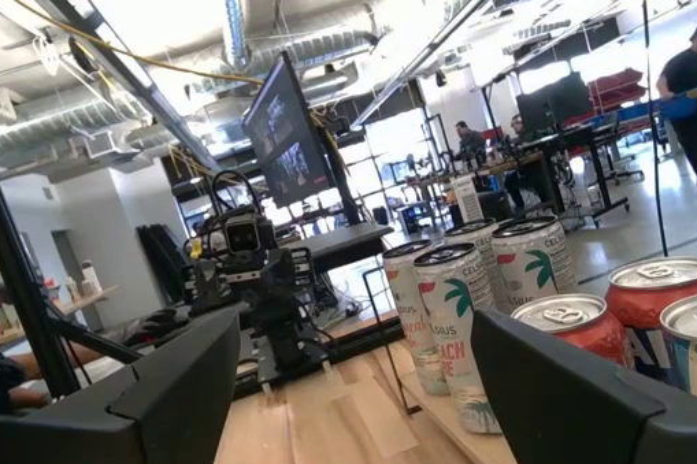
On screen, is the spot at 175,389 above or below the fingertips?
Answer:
Below.
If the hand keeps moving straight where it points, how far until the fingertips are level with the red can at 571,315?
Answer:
132 mm.
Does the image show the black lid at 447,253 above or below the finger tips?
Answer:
Above.
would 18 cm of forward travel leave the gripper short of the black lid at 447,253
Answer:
Yes.
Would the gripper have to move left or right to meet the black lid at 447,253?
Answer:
Right.
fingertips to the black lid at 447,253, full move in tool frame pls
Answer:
95 mm to the right, 80 mm down, 257 mm forward.
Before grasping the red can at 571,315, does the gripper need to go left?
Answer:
No.
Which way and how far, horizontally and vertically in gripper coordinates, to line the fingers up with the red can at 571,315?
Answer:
135 mm to the right, 71 mm down.
